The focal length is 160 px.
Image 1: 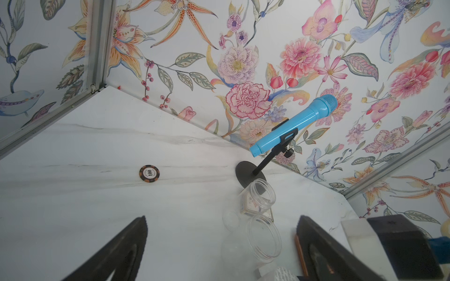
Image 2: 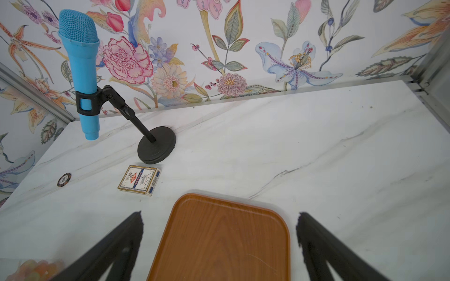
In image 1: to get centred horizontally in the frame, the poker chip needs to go right.
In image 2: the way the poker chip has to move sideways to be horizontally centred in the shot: right.
